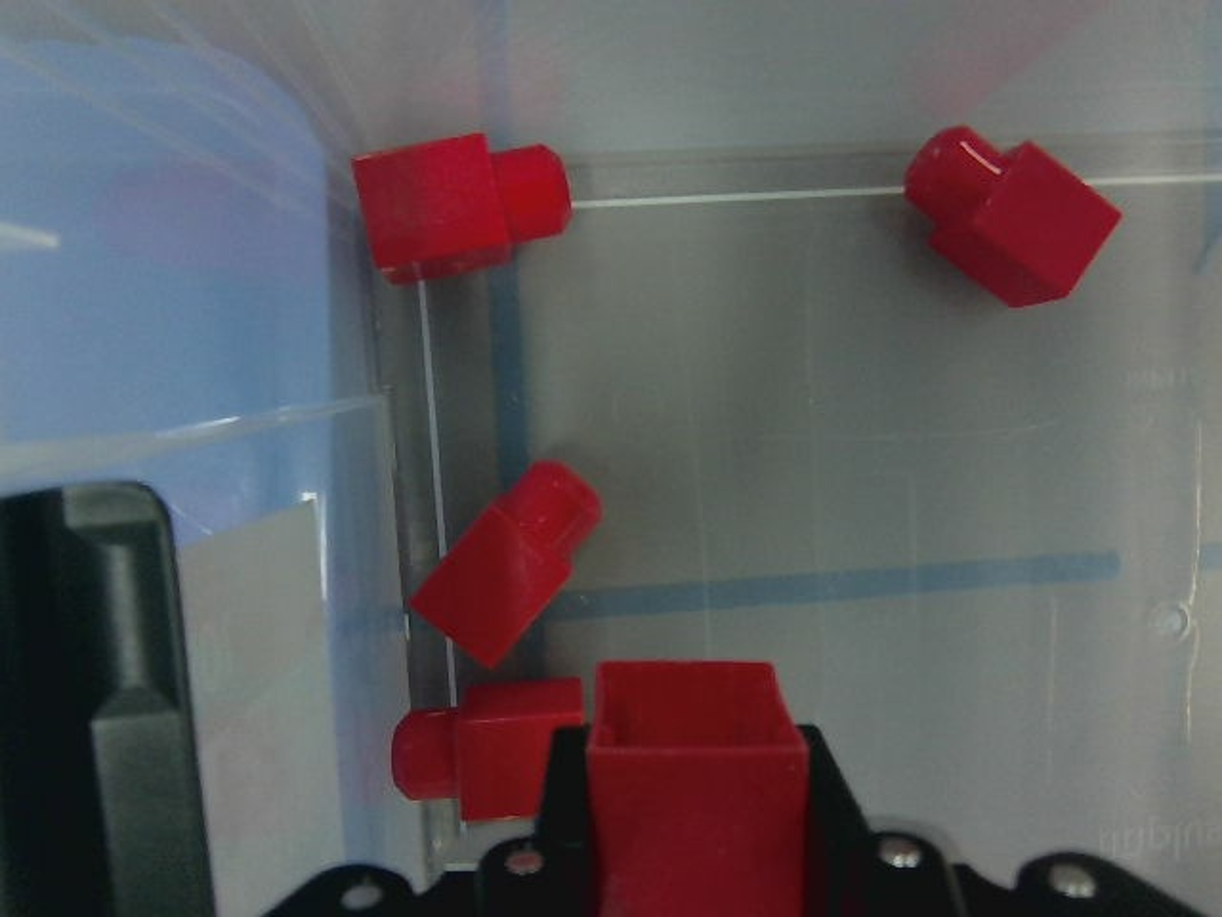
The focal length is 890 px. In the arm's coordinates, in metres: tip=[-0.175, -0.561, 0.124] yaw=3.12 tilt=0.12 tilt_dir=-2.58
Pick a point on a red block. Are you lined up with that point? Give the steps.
Red block: at (688, 763)
Where the gripper would land: (684, 779)
Error right in the picture ≈ -0.004 m
Error up in the picture ≈ 0.014 m
Picture right, in the arm's axes = (cos(yaw), sin(yaw)) = (cos(3.12), sin(3.12)) = (-1.000, 0.022)
Picture up, in the arm's axes = (-sin(yaw), cos(yaw)) = (-0.022, -1.000)
Move = error right * picture right + error up * picture up = -0.004 * (-1.000, 0.022) + 0.014 * (-0.022, -1.000) = (0.004, -0.014) m
Goal = tip + move = (-0.175, -0.561) + (0.004, -0.014) = (-0.171, -0.575) m
Length of the move = sqrt(0.004^2 + (-0.014)^2) = 0.015 m
Lined up (within 0.02 m)? 0.015 < 0.02, so yes
